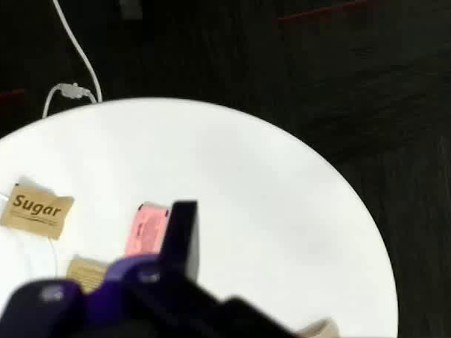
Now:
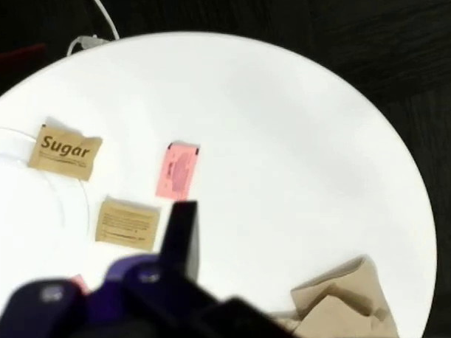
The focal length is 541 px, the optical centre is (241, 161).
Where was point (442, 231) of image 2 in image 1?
[407, 287]
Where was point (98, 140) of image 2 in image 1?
[70, 200]
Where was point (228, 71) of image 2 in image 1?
[200, 136]
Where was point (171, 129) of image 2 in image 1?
[141, 190]
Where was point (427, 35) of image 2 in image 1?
[399, 94]
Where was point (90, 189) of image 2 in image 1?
[59, 247]
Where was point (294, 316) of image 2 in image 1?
out of view
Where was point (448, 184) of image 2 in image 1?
[418, 238]
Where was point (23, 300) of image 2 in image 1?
on the gripper
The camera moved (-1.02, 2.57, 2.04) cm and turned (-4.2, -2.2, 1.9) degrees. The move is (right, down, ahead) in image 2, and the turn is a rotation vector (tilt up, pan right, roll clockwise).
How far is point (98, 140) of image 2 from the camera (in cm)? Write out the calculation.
Match in image 1: (70, 200)
Lens distortion: small
Without the rotation = (70, 200) rotated by (4.2, 2.2, -1.9) degrees = (94, 165)
Shift in y = 165 - 140 = 25 px
Pixels from centre = 165 - 161 = 4 px
Depth = (focal length * move down - pixels from centre * move ahead) / shift = (541 * 2.57 - 4 * 2.04) / 25 = (1390.37 - 8.16) / 25 = 1382.21 / 25 = 55.3 cm
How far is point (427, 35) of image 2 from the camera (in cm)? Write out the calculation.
Match in image 1: (399, 94)
Lens distortion: small
Without the rotation = (399, 94) rotated by (4.2, 2.2, -1.9) degrees = (421, 47)
Shift in y = 47 - 35 = 12 px
Pixels from centre = 47 - 161 = -114 px
Depth = (focal length * move down - pixels from centre * move ahead) / shift = (541 * 2.57 - (-114) * 2.04) / 12 = (1390.37 - (-232.56)) / 12 = 1622.93 / 12 = 135.2 cm
